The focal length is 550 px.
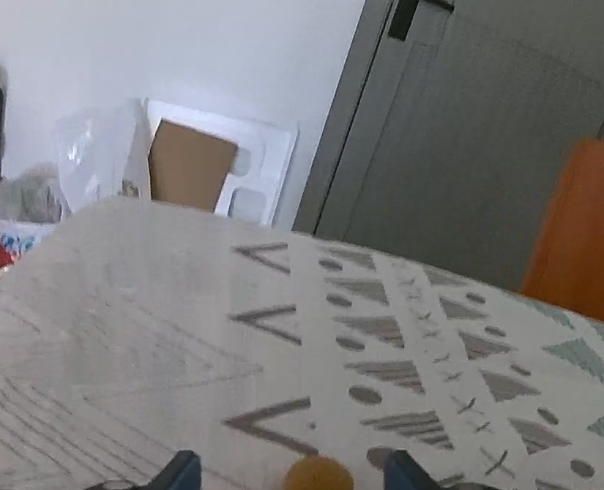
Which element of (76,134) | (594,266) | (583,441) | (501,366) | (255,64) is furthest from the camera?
(255,64)

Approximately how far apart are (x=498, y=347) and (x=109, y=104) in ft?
4.905

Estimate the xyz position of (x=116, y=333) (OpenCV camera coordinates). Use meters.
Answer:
(-0.097, 0.045, 0.271)

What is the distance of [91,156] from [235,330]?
4.203 ft

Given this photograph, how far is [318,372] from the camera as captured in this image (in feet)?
0.943

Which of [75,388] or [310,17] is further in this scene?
[310,17]

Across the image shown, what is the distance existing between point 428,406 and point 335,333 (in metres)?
0.074

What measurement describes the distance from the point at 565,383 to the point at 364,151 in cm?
134.7

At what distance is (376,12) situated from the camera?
1.465 metres

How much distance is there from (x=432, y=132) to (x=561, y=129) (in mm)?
444

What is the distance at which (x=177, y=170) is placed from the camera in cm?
159.8

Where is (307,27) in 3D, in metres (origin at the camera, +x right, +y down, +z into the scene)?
(0.018, -0.638, 1.503)

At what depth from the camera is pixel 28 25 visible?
4.754ft

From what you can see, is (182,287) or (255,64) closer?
(182,287)

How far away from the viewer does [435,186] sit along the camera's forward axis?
1690mm

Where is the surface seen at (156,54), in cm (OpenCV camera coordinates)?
(-42.4, -57.9, 151.9)

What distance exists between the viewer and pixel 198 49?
151.9 cm

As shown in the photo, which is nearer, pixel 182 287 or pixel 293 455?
pixel 293 455

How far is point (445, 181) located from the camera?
5.519 ft

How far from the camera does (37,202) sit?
145.5 cm

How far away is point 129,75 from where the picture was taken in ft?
5.054

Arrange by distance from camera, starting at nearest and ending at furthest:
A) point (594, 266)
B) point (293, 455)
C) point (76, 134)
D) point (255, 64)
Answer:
1. point (293, 455)
2. point (594, 266)
3. point (76, 134)
4. point (255, 64)

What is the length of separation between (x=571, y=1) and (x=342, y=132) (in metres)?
0.856
